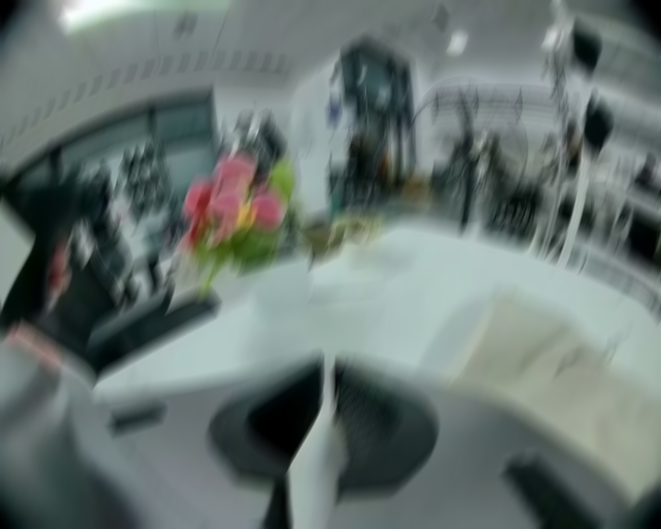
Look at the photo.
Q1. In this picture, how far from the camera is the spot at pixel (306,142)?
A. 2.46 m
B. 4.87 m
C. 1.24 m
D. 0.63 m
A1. A.

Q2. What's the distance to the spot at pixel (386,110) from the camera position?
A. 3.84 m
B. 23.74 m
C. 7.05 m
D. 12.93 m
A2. A.

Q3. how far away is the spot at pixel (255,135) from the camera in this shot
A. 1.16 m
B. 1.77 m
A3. A.

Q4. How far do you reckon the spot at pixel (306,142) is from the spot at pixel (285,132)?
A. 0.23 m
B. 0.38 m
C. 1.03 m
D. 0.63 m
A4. B.

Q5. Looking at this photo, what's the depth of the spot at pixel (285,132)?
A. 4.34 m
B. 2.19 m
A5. B.

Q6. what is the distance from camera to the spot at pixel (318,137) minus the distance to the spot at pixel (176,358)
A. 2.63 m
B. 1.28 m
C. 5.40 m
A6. A.

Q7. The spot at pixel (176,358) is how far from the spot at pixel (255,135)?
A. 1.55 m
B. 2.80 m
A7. A.

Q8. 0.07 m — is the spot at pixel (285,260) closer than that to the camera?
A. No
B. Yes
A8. A.

